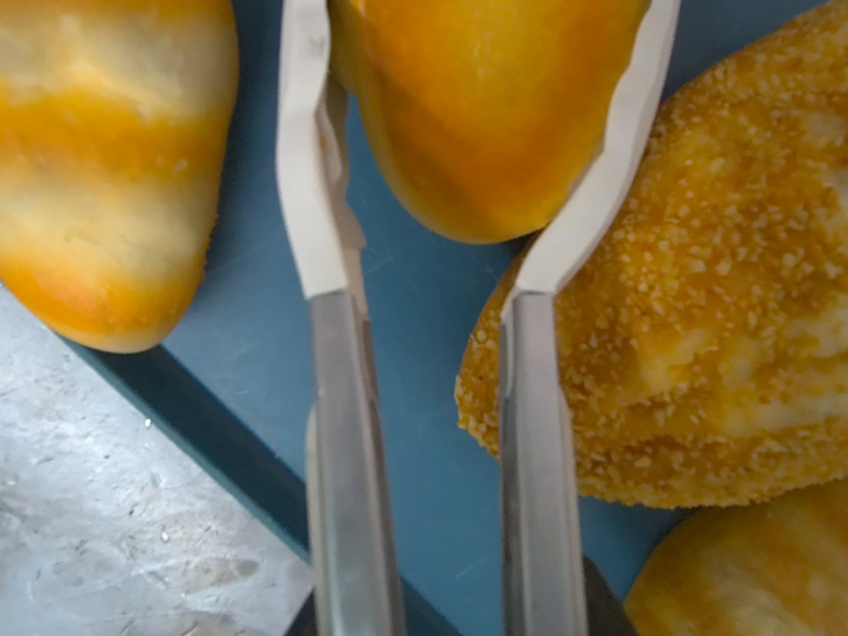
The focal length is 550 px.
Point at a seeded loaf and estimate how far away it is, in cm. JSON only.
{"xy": [775, 262], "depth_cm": 10.9}
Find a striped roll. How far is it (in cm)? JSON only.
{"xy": [54, 60], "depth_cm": 9.9}
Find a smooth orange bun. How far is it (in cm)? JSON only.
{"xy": [485, 26], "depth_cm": 9.8}
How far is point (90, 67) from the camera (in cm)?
10.1
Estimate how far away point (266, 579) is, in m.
0.161
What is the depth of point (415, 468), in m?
0.160
